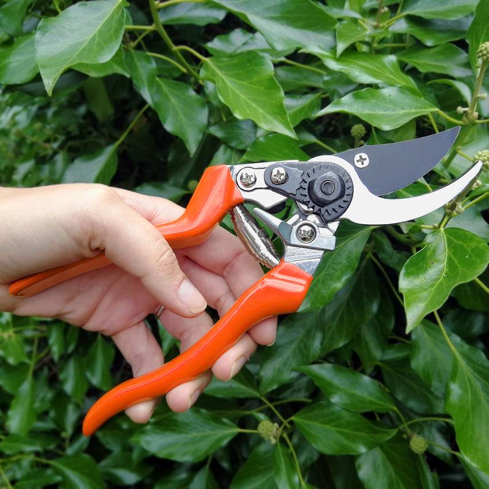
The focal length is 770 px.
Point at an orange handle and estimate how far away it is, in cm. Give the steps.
Pixel: (173, 232)
Edges: (12, 294), (239, 191)
Size in the image = sqrt((239 - 12)**2 + (294 - 191)**2) = 249 px
True size ~ 11.0 cm
Depth = focal length * true size / size in the image = 770 * 11.0 / 249 = 34.0 cm
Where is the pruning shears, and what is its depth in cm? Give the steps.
Pixel: (298, 237)
Edges: (85, 419), (456, 127)
Size in the image = sqrt((456 - 85)**2 + (419 - 127)**2) = 472 px
True size ~ 20.7 cm
Depth = focal length * true size / size in the image = 770 * 20.7 / 472 = 33.8 cm
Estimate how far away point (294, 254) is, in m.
0.339
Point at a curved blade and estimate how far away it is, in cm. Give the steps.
Pixel: (403, 207)
Edges: (341, 216), (476, 176)
Size in the image = sqrt((476 - 341)**2 + (216 - 176)**2) = 141 px
True size ~ 6.0 cm
Depth = focal length * true size / size in the image = 770 * 6.0 / 141 = 32.8 cm
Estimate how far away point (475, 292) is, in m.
0.387
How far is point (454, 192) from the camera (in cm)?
31.7
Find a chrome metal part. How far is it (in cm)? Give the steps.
Pixel: (254, 237)
Edges: (233, 207), (273, 266)
Size in the image = sqrt((273 - 233)**2 + (266 - 207)**2) = 71 px
True size ~ 3.2 cm
Depth = focal length * true size / size in the image = 770 * 3.2 / 71 = 34.7 cm
